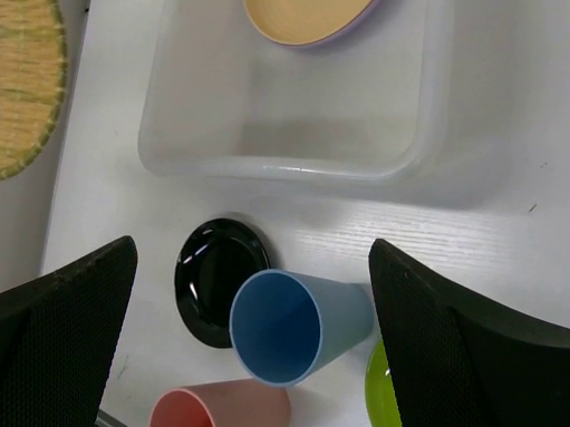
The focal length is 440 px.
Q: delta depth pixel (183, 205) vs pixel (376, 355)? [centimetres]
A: Roughly 18.3 centimetres
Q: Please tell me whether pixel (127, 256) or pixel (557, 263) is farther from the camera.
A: Pixel (557, 263)
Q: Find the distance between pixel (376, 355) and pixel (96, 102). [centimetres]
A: Roughly 61.9 centimetres
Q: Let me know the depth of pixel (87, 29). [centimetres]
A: Roughly 78.7 centimetres
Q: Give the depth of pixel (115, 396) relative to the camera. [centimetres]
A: Roughly 62.1 centimetres
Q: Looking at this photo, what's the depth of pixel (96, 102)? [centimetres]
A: Roughly 73.9 centimetres
